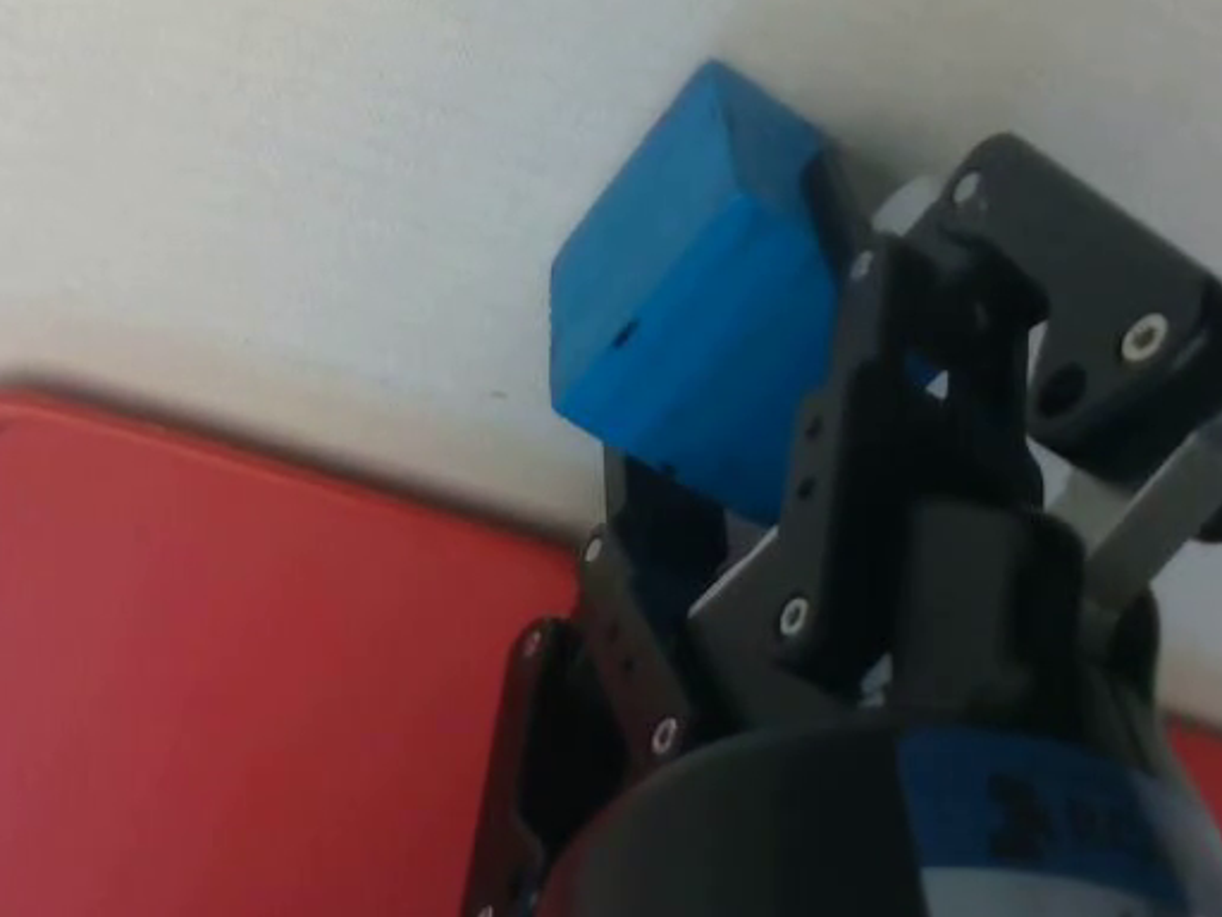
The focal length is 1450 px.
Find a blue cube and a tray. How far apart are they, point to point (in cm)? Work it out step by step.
Blue cube: pixel (710, 321), depth ~ 21.9 cm
Tray: pixel (149, 703), depth ~ 34.1 cm
Difference across the image ~ 14.0 cm
Depth difference = 34.1 - 21.9 = 12.2 cm
Total distance = sqrt(difference across the image**2 + depth difference**2) = sqrt(14.0**2 + 12.2**2) = 18.6 cm
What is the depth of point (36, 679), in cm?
33.4
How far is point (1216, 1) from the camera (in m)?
0.25
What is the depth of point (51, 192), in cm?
26.2
